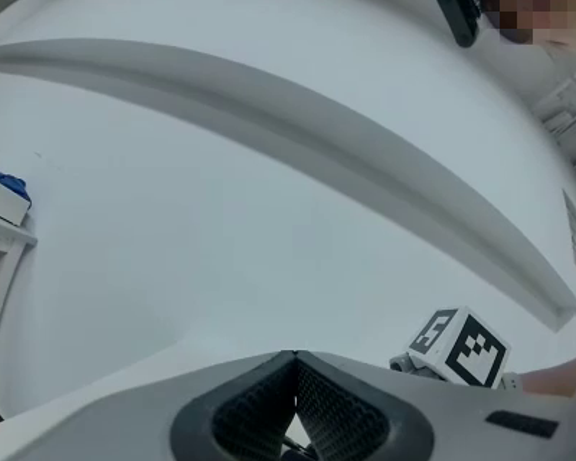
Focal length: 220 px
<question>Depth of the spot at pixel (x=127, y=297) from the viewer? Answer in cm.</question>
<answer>~46.8 cm.</answer>
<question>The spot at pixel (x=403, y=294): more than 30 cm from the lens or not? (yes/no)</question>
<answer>Yes.</answer>
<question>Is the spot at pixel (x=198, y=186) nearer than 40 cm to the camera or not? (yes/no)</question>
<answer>No.</answer>
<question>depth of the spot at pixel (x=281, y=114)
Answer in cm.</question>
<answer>~67.7 cm.</answer>
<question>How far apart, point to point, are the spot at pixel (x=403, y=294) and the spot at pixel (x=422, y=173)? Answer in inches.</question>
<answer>~15.1 in.</answer>
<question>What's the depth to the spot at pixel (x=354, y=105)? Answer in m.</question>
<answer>~0.560 m.</answer>
